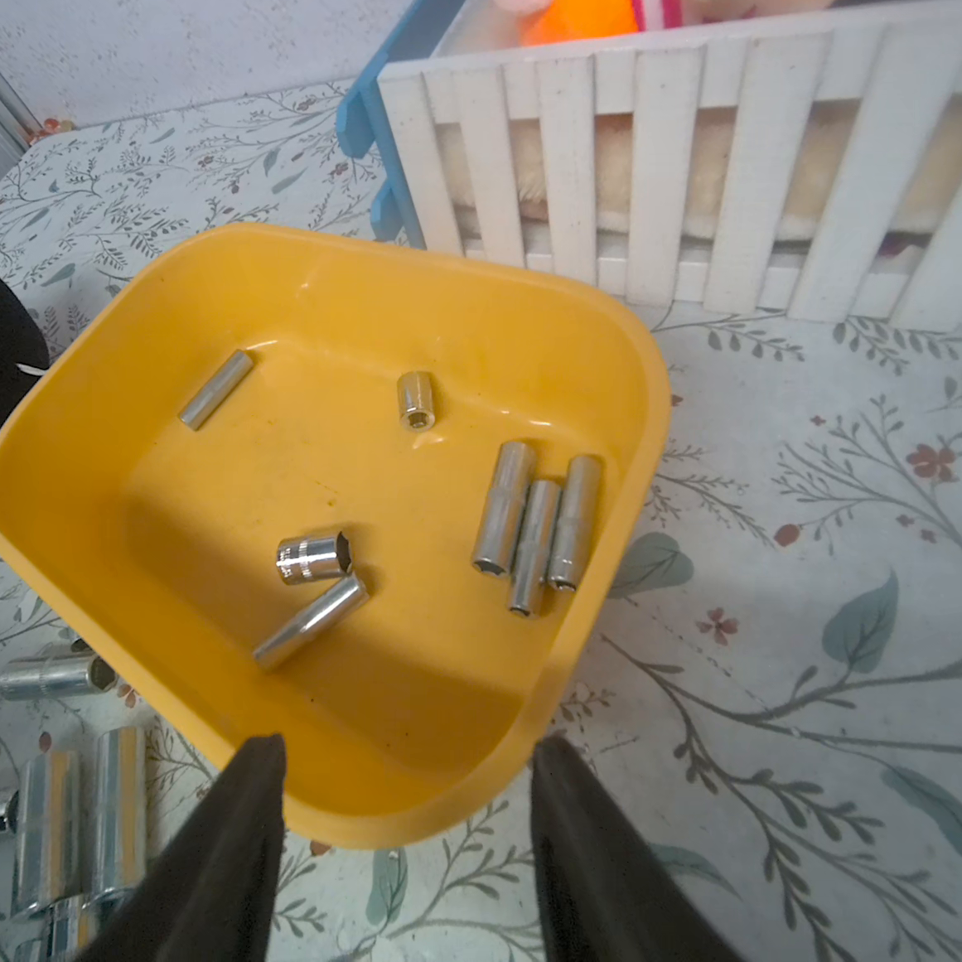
* **the yellow box width, estimated:** 170 millimetres.
